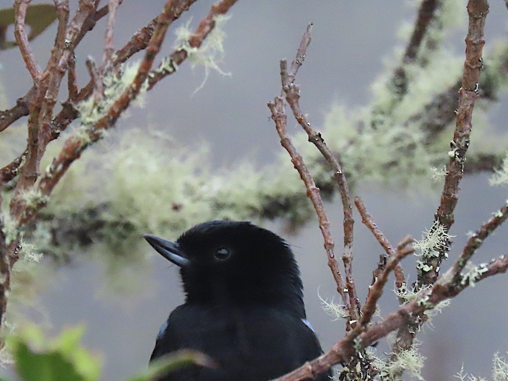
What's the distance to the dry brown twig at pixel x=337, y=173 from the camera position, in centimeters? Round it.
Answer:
Approx. 42 cm
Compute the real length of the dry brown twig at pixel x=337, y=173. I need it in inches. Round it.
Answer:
Approx. 3 in
